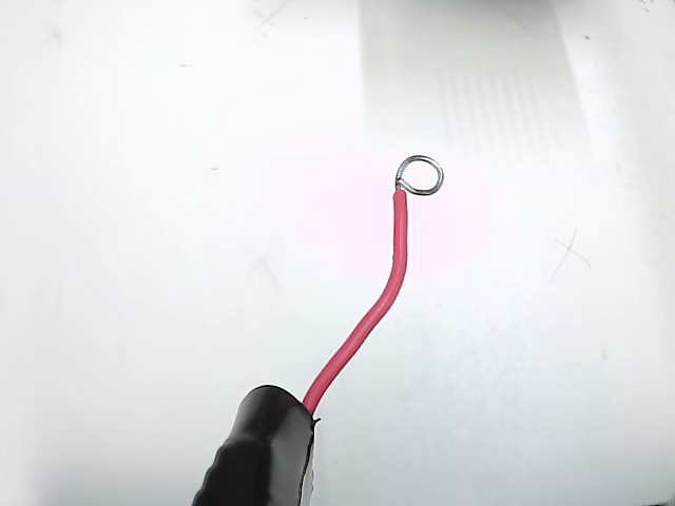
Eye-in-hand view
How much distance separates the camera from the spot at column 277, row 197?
26.5 cm

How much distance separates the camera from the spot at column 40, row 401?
23.3 cm

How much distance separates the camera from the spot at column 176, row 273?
25.3 cm

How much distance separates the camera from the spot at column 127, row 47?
30.1 cm

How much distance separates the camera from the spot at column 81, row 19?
31.2 cm

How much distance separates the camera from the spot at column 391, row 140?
27.3 cm

